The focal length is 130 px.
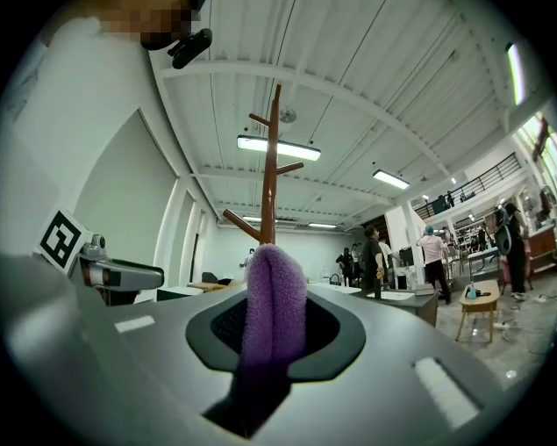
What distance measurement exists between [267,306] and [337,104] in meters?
2.05

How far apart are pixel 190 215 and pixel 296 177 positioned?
2.59 meters

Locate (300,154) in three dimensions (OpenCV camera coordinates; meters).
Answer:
(0.310, -0.957, 1.725)

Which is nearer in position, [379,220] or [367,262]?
[367,262]

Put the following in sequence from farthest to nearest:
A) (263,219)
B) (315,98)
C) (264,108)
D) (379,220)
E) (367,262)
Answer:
(379,220) → (367,262) → (264,108) → (315,98) → (263,219)

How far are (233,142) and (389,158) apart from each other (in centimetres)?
285.0

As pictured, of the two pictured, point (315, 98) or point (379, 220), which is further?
point (379, 220)

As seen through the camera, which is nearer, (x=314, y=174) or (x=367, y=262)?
(x=367, y=262)

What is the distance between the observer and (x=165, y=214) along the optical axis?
5.991 ft

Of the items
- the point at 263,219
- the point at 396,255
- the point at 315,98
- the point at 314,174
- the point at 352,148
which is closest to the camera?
the point at 263,219

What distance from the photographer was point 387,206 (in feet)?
11.67

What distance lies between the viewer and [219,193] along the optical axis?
11.082ft

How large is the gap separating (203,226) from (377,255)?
13.054ft

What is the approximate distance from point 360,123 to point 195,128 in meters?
2.42

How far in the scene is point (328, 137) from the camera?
1.73 m

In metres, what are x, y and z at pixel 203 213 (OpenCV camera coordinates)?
(-2.202, -0.257, 3.567)

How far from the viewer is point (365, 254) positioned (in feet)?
5.25

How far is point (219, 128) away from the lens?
1597mm

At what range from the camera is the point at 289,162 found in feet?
7.66

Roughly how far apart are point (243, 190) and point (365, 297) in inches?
125.35

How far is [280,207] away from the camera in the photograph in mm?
4172

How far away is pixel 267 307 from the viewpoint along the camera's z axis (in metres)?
0.07

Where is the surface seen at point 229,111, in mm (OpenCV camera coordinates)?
(-648, -1452, 1364)
